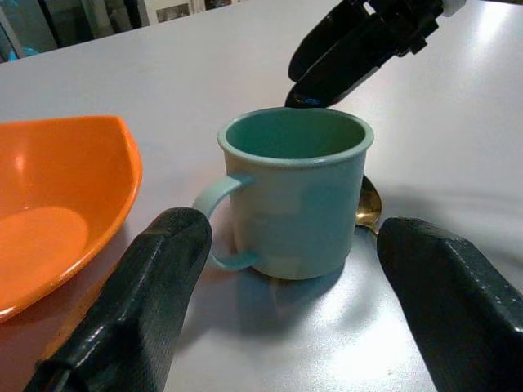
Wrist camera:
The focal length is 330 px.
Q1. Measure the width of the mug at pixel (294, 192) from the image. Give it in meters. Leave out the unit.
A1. 0.077

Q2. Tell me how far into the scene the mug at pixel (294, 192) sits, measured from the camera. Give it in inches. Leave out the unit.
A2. 6.4

